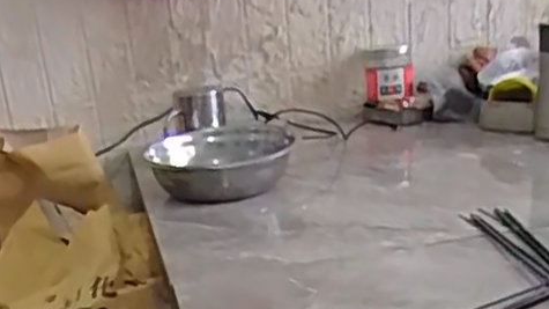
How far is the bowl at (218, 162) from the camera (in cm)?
119.0
